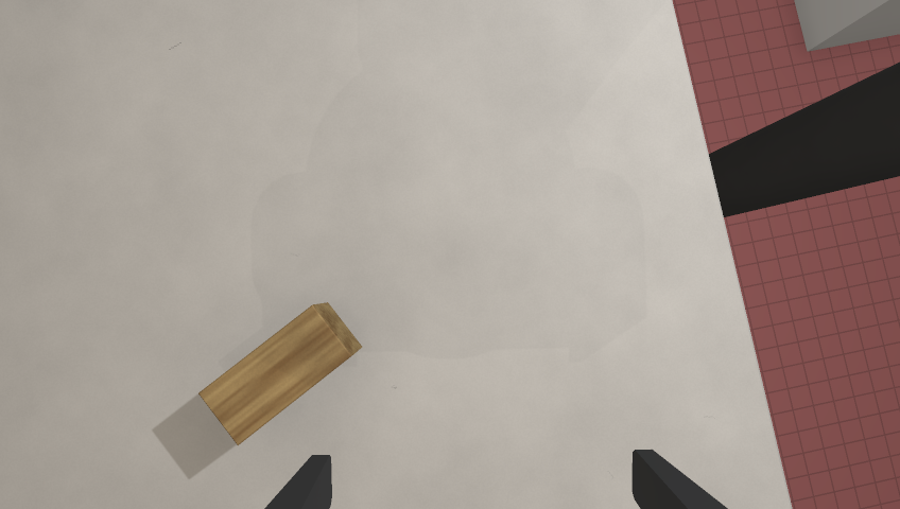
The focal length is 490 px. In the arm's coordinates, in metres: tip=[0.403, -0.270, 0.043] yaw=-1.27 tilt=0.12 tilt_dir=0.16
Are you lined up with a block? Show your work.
Block: pixel (279, 371)
Spot straight below the gripper: (464, 400)
Error right in the picture: about -0.074 m
Error up in the picture: about 0.020 m
Picture right, in the arm's axes = (cos(yaw), sin(yaw)) = (cos(-1.27), sin(-1.27)) = (0.296, -0.955)
Picture up, in the arm's axes = (-sin(yaw), cos(yaw)) = (0.955, 0.296)
Move = error right * picture right + error up * picture up = -0.074 * (0.296, -0.955) + 0.020 * (0.955, 0.296) = (-0.003, 0.077) m
Target = tip + move = (0.403, -0.270) + (-0.003, 0.077) = (0.400, -0.193) m
Length of the move = sqrt((-0.003)^2 + 0.077^2) = 0.077 m
Lined up (within 0.02 m)? 0.077 >= 0.02, so no
